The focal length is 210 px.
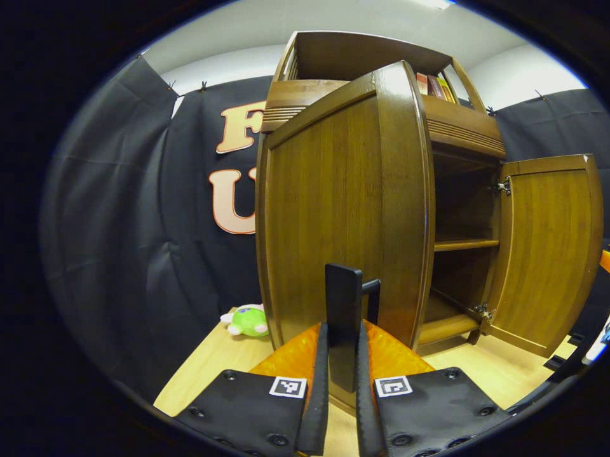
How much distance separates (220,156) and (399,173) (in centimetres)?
93.3

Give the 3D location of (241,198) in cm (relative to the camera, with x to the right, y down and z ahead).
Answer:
(-28.5, -14.8, 87.1)

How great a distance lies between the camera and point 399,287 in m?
0.127

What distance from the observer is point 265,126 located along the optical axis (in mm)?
313

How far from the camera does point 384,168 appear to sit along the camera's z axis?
13.8 cm

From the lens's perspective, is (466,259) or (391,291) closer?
(391,291)

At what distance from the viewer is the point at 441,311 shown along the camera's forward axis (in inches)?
19.76

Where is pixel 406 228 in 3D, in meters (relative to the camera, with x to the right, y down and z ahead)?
(0.069, 0.000, 0.125)

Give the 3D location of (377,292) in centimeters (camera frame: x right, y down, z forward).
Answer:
(5.3, 5.6, 14.0)

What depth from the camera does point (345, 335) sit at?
11.5cm

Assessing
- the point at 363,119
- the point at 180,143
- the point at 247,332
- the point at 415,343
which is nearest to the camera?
the point at 415,343

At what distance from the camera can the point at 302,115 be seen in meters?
0.236

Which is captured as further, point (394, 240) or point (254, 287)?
point (254, 287)

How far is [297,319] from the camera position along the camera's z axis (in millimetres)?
289

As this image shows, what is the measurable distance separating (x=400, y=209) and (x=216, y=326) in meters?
0.816

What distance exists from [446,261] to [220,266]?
3.208 feet

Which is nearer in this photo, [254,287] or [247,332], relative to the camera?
[247,332]

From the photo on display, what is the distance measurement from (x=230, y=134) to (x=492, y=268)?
3.835 ft

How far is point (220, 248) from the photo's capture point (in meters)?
0.906

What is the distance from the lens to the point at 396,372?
0.205 ft

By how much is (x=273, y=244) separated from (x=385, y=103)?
0.279 m

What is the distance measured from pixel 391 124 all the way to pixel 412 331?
0.593ft

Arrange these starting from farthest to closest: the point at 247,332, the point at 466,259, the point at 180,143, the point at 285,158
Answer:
1. the point at 180,143
2. the point at 247,332
3. the point at 466,259
4. the point at 285,158
